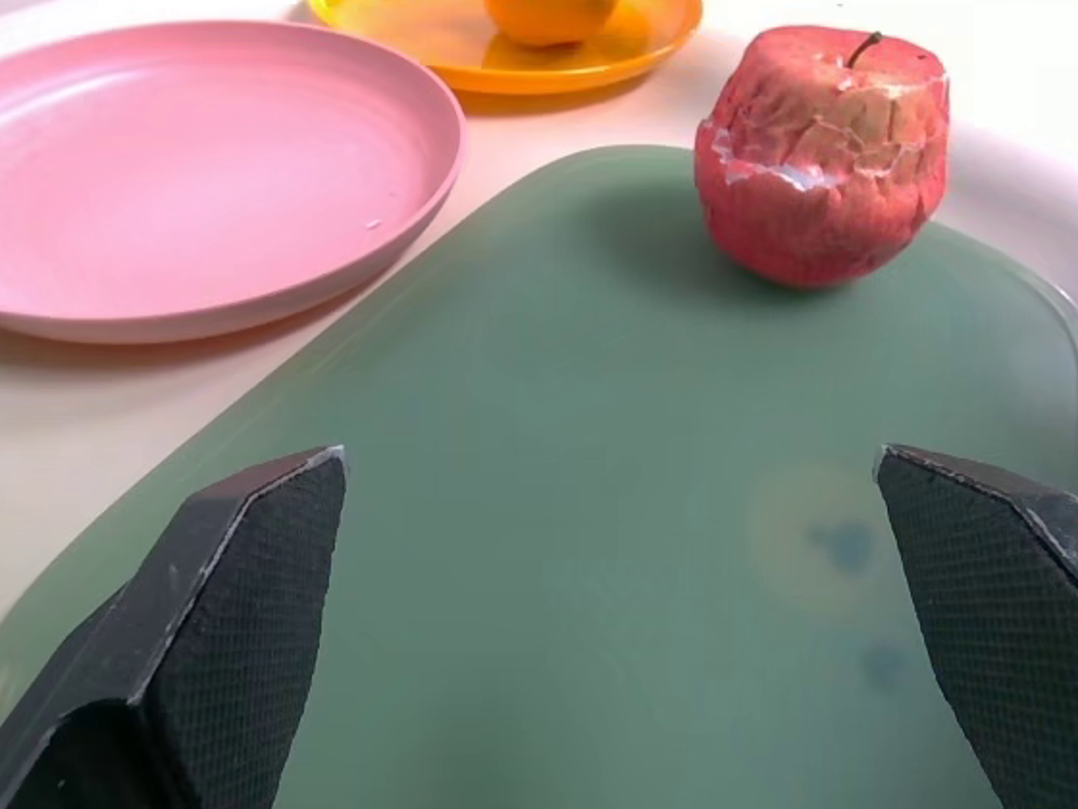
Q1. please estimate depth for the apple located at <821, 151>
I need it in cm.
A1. It's about 21 centimeters away.

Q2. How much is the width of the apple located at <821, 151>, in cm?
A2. 7 centimeters wide.

